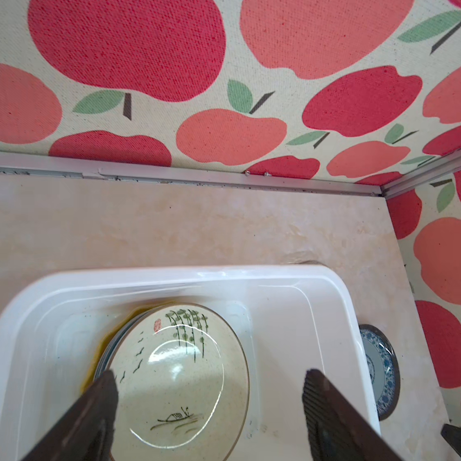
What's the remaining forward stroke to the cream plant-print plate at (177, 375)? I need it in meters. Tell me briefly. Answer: About 0.157m.
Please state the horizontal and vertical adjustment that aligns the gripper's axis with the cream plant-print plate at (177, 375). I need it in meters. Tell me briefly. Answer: Go 0.043m left and 0.212m down.
